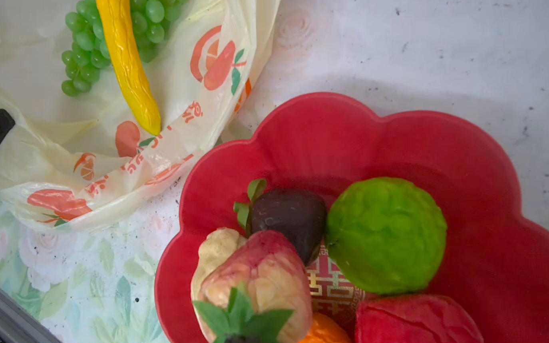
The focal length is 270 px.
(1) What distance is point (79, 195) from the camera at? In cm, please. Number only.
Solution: 21.3
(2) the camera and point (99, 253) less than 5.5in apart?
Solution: No
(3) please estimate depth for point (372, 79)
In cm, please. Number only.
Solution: 24.2
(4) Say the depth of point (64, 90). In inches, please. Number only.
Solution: 12.2
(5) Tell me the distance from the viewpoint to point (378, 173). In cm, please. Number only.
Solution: 20.8
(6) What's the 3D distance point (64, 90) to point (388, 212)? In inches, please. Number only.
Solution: 14.7
